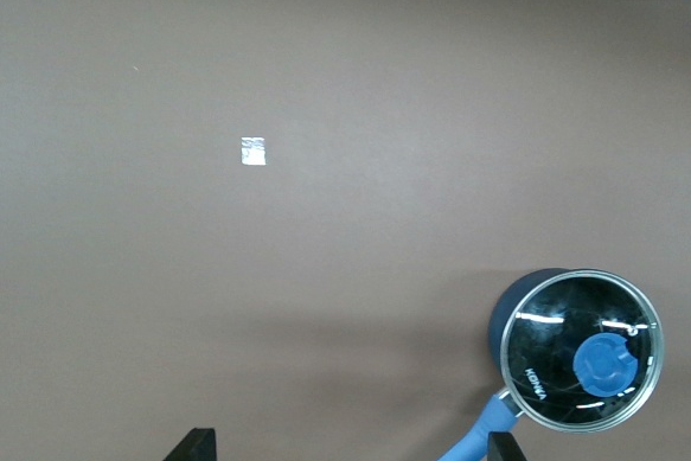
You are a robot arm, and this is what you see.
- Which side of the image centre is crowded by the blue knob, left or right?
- right
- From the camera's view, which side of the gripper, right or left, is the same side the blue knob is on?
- right
